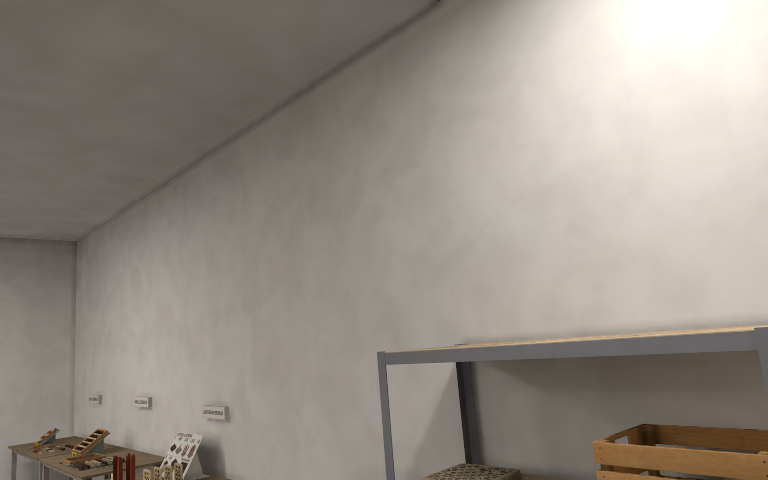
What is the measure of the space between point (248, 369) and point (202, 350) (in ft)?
2.200

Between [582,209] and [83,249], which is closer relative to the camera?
[582,209]

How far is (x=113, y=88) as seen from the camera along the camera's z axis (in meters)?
3.065

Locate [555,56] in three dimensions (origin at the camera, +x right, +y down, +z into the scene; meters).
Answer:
(0.625, -0.669, 2.057)

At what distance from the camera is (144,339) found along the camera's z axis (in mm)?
4895

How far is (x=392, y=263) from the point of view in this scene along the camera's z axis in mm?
2631

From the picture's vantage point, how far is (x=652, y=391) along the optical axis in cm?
173.2

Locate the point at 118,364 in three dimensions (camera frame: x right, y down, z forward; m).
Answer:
(-2.517, 1.180, 5.350)

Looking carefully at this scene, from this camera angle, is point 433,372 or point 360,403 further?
point 360,403

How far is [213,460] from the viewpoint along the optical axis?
3818 mm

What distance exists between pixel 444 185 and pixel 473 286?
0.458 metres

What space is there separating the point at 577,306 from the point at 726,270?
47.4cm

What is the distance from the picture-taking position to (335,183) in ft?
9.830

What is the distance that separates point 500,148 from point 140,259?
3949 mm

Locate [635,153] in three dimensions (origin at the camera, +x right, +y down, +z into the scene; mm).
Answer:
(810, -279, 1817)

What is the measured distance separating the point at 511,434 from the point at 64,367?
5956 millimetres

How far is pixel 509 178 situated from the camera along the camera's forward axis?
217.3cm

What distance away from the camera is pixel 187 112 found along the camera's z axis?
343.8cm

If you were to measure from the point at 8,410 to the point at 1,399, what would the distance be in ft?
0.451

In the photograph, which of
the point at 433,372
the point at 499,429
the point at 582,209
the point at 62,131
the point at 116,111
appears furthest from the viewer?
the point at 62,131

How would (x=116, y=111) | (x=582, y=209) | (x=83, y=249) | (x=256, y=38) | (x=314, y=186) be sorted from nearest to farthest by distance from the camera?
(x=582, y=209), (x=256, y=38), (x=314, y=186), (x=116, y=111), (x=83, y=249)

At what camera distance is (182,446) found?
3.836 m

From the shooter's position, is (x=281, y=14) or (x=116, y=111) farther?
(x=116, y=111)
